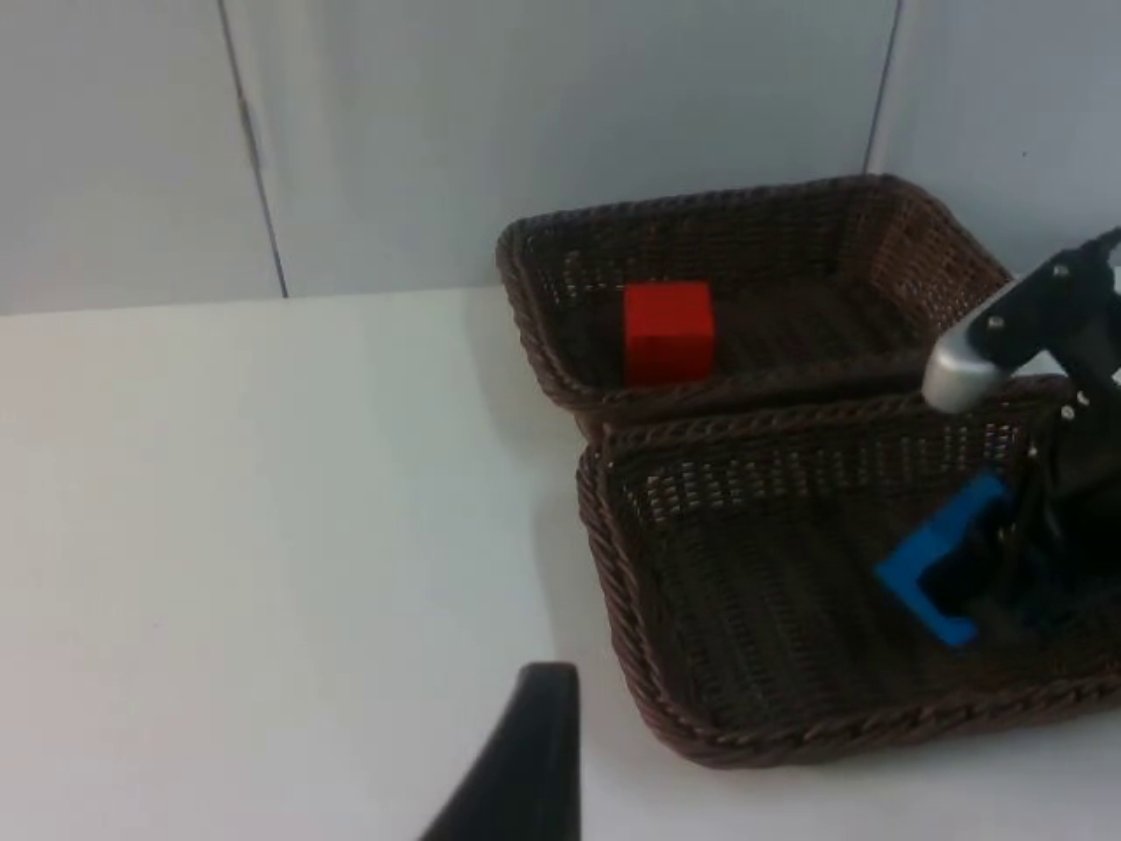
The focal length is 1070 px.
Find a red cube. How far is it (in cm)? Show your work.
Pixel: (668, 316)
Opposite edges: (626, 334), (713, 334)
Span in the image = 713 − 626 = 87 px
Actual span ≈ 4.9 cm
Depth = focal length × actual span / span in the image = 1070 × 4.9 / 87 = 60.3 cm
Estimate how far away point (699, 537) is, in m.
0.562
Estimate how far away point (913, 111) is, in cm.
70.5
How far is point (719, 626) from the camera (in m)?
0.520
